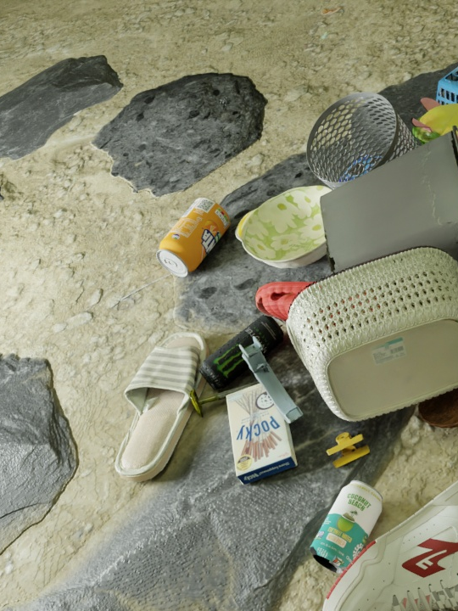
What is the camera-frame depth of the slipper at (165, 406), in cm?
119.2
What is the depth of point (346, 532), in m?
0.904
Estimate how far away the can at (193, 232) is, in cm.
142.9
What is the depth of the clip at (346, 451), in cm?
103.2
